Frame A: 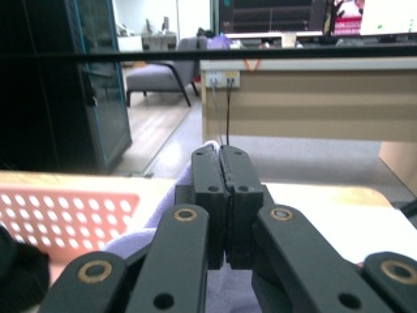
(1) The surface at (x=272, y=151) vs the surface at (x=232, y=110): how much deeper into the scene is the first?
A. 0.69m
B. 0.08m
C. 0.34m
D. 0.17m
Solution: A
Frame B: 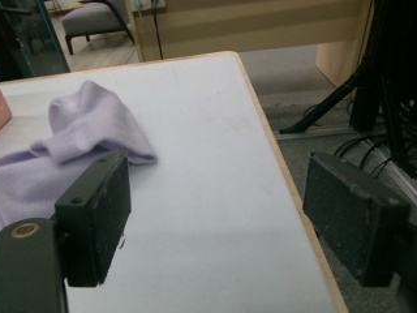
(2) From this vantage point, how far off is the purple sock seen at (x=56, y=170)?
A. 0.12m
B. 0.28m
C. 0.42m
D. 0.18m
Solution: D
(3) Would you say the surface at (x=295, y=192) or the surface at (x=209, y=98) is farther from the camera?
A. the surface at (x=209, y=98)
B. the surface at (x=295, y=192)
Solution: A
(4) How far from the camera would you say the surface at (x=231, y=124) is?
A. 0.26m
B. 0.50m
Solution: A
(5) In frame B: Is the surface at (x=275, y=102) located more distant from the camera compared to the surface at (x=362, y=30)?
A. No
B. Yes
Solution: B
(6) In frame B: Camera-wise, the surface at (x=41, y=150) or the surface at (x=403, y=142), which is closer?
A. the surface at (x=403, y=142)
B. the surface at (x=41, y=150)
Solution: B
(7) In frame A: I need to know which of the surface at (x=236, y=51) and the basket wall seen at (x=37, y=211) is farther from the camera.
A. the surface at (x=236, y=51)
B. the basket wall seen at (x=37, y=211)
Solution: A
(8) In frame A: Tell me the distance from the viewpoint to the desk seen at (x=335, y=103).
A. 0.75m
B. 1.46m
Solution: B
